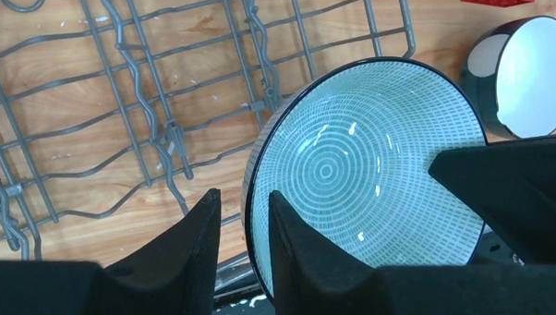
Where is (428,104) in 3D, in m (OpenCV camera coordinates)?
(0.063, -0.022, 0.173)

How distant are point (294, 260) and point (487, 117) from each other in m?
0.355

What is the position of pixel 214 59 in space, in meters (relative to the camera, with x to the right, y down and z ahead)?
(-0.050, -0.077, 0.311)

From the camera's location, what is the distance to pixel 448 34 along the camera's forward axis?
1.343 feet

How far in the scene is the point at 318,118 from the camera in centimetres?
18.1

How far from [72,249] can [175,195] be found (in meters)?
0.085

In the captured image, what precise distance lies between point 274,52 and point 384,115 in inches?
6.74

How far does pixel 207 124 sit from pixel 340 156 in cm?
13.9

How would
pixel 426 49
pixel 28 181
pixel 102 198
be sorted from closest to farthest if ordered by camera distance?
pixel 28 181 < pixel 102 198 < pixel 426 49

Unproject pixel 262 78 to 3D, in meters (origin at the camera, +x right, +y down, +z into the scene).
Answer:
(-0.013, -0.065, 0.330)

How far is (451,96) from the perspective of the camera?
16.6 centimetres

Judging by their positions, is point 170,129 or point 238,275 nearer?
point 170,129

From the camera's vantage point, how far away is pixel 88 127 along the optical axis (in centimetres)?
27.8

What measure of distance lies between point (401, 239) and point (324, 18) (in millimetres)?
220

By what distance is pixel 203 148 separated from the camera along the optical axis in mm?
318

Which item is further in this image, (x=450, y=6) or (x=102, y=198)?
(x=450, y=6)

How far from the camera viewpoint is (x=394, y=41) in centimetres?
38.3

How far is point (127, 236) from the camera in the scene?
0.991 feet

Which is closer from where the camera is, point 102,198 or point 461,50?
point 102,198

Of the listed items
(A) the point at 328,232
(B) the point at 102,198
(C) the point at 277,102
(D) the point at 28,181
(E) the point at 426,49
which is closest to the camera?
(A) the point at 328,232

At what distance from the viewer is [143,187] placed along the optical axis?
30.2 cm

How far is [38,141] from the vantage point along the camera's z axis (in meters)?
0.265

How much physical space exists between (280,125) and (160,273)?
0.075 meters
